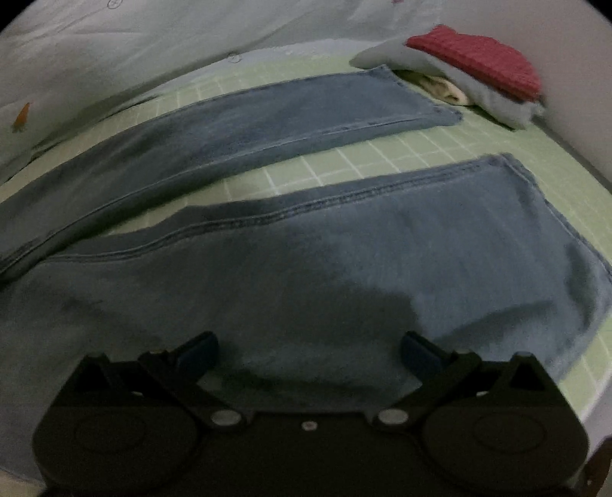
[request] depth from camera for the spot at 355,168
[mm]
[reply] Roughly 254 mm from the viewpoint.
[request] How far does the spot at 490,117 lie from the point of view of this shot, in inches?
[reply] Maybe 14 in.
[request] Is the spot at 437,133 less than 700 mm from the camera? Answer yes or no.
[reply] Yes
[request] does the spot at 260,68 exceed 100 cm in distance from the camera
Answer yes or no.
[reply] No
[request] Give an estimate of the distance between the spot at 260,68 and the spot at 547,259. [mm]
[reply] Roughly 557 mm in a straight line.
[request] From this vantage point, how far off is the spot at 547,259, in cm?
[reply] Its depth is about 18 cm.
